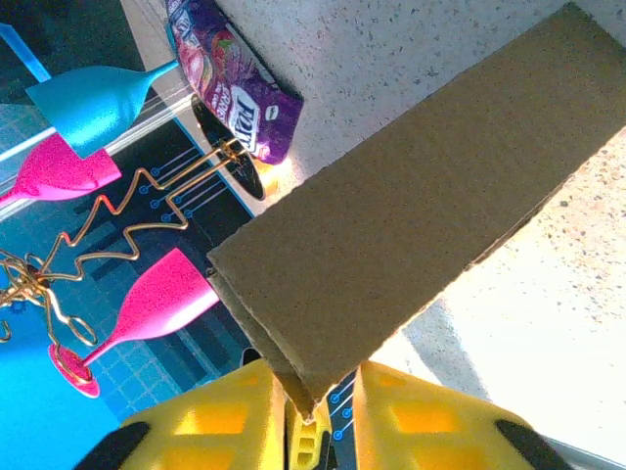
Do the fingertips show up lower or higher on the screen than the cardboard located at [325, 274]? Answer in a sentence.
In the image, the fingertips appear lower than the cardboard located at [325, 274].
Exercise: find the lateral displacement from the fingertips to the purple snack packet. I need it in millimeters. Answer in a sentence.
To be in line with the purple snack packet, the fingertips should slide 76 mm left.
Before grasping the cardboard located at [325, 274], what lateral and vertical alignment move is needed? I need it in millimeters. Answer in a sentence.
In its own frame, the gripper should go toward the cardboard by 1 mm right and 27 mm up.
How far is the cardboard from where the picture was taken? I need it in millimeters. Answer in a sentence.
The camera depth at the cardboard is 85 mm.
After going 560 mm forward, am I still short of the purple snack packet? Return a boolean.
false
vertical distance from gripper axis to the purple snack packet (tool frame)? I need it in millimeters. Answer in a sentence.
Looking through the wrist camera, the vertical separation between the gripper's forward line and the purple snack packet is 56 mm up.
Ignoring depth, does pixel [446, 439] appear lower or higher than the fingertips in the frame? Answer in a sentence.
Pixel [446, 439] is lower in the frame.
